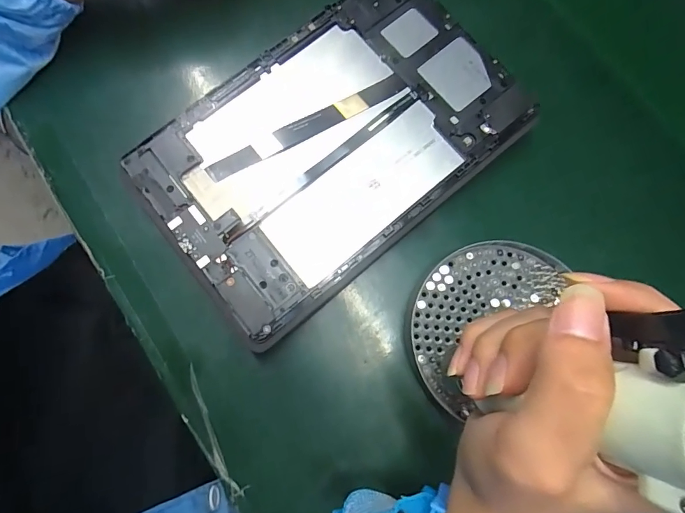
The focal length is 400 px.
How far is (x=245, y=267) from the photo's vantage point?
0.241 metres

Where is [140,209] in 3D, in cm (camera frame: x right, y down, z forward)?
(-13.8, -3.2, 26.4)

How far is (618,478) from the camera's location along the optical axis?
138mm

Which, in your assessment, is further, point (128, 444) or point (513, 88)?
point (128, 444)

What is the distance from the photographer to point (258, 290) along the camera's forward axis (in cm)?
23.9

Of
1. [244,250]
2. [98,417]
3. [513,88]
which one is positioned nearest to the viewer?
[244,250]

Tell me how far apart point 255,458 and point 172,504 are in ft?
0.485

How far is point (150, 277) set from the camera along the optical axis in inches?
10.44

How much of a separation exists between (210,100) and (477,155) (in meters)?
0.178

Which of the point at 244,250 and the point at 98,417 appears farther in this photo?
the point at 98,417

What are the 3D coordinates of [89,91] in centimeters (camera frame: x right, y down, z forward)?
(-19.6, -12.7, 29.1)

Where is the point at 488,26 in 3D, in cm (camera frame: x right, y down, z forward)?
(11.3, -17.9, 31.1)

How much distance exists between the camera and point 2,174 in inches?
40.71

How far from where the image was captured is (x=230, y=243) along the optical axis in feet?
0.798

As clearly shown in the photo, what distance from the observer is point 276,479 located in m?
0.251

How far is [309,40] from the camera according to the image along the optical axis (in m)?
0.270

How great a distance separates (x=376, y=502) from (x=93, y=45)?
0.385m

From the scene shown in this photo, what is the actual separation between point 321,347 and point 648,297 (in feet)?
0.565

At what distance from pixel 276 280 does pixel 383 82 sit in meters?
0.151

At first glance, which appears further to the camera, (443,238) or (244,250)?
(443,238)

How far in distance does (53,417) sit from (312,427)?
0.804 feet

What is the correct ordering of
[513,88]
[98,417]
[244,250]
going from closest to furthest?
1. [244,250]
2. [513,88]
3. [98,417]

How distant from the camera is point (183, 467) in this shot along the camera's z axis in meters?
0.368
